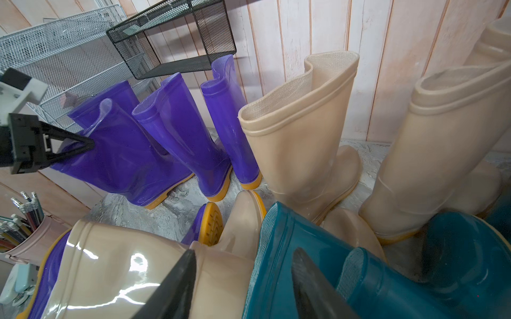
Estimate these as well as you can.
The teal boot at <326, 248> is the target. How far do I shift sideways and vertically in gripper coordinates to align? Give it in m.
0.078 meters to the right, then 0.064 meters down

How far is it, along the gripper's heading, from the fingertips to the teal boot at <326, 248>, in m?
0.056 meters

